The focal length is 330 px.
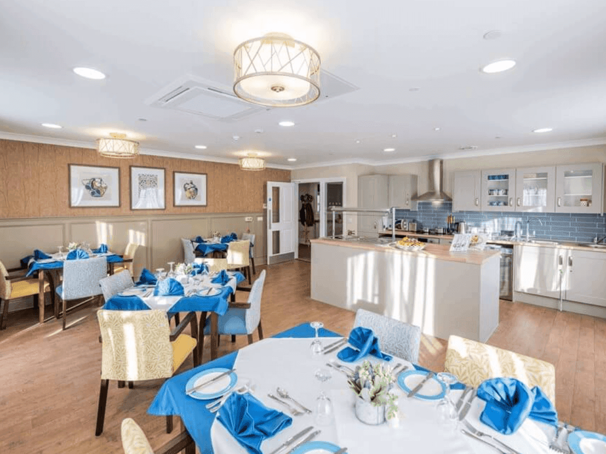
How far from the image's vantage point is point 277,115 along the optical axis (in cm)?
366

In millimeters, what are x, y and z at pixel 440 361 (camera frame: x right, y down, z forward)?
(1339, 1304, 3158)

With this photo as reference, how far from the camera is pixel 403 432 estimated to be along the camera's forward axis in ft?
3.94

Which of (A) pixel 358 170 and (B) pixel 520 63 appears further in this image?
(A) pixel 358 170

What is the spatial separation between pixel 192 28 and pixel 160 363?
2.11 metres

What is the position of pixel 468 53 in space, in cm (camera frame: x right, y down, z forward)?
(107, -112, 210)

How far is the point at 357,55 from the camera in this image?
216 cm

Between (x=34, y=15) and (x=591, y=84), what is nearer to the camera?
(x=34, y=15)

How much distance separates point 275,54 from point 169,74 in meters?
1.22

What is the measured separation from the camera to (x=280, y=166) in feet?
27.1

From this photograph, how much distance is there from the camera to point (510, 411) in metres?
1.23

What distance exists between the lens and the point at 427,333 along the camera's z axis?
383 cm

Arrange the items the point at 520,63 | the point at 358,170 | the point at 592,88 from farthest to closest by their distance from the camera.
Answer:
the point at 358,170 > the point at 592,88 > the point at 520,63

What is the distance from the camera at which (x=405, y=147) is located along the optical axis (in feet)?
18.3

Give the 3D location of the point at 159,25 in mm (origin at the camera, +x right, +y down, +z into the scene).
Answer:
(-785, -1104, 1836)

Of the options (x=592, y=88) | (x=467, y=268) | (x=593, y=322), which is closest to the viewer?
(x=592, y=88)

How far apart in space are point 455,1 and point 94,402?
358cm

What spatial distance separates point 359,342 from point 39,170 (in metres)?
5.57

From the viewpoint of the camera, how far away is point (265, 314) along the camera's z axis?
4514 millimetres

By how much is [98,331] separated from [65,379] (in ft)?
3.73

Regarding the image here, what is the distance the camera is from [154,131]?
4.55 metres

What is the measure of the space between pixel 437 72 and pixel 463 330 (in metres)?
2.64

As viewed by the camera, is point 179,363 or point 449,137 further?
point 449,137
